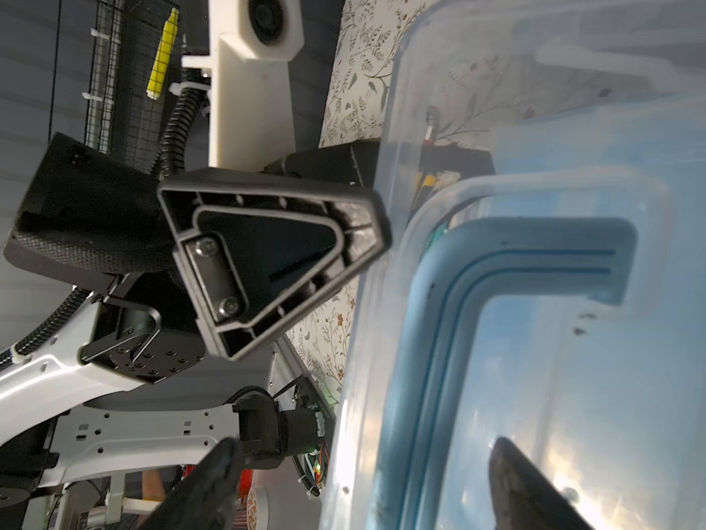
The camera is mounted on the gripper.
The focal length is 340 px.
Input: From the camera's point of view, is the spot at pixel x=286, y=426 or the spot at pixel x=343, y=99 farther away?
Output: The spot at pixel x=343, y=99.
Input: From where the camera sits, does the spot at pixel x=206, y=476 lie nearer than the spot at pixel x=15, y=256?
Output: Yes.
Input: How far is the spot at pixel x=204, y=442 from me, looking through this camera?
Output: 44.4 cm.
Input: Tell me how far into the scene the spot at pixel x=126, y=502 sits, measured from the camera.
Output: 86.5 cm.
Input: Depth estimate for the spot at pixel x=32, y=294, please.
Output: 61.3 cm.
